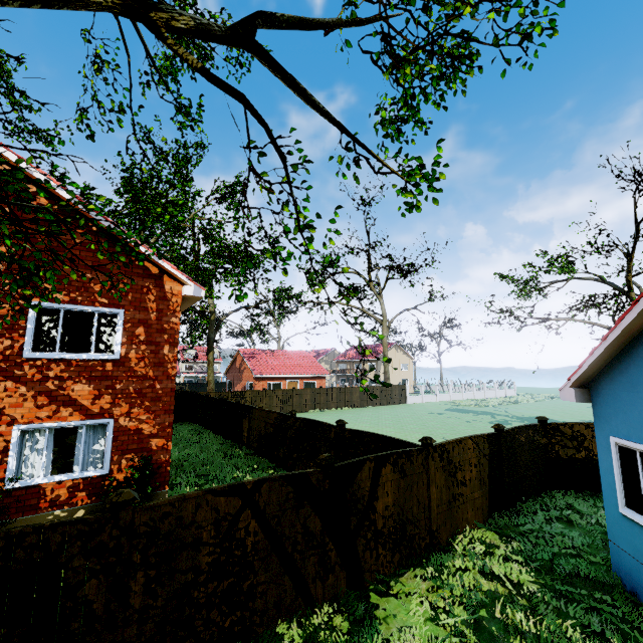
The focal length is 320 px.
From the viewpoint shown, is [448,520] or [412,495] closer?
[412,495]

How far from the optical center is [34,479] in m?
7.71

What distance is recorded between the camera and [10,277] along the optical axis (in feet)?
15.3

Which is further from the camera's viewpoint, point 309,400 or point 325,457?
point 309,400

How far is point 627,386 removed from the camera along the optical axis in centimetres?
595

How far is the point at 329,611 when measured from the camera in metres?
5.39

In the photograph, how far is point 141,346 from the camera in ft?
30.6

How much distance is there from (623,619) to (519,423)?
23444 mm

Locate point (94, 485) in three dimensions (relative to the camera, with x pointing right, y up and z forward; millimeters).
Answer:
(-5874, -4259, 8336)

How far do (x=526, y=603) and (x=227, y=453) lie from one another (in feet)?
41.4

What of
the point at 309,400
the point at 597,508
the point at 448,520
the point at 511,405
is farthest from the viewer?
the point at 511,405

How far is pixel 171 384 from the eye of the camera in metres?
9.66

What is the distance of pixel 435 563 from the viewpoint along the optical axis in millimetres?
6961

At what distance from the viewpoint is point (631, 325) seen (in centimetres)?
552

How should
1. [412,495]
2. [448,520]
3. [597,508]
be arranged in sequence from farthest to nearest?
1. [597,508]
2. [448,520]
3. [412,495]

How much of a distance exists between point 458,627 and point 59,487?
9114 millimetres

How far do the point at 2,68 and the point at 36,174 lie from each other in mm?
4116

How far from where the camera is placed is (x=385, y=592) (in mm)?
6113

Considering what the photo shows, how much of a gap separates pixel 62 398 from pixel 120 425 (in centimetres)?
152

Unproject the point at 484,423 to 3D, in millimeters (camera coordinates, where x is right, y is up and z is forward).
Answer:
(13132, -8202, 25859)

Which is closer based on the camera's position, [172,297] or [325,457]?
[325,457]

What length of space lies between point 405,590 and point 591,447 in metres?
9.17

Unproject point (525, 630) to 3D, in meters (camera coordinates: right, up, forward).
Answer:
(3.34, -5.04, 5.25)
